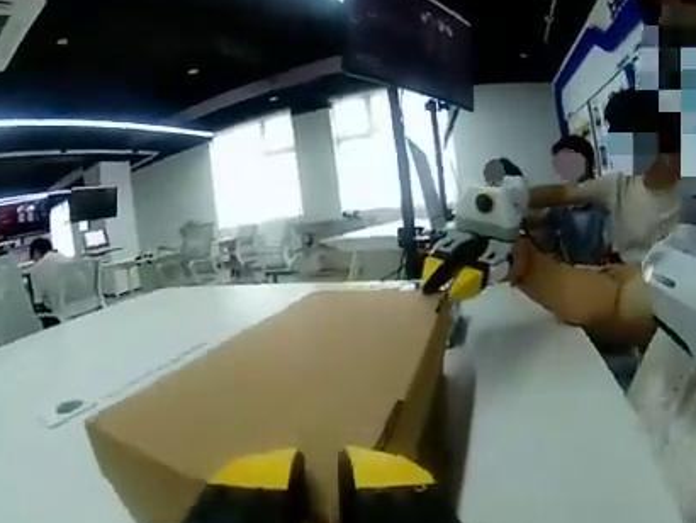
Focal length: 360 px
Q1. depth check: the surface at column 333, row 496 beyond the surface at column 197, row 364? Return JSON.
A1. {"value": false}

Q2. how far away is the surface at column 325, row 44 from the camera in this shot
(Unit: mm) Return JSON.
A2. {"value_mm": 3467}

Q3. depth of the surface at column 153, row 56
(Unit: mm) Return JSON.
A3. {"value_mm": 2674}

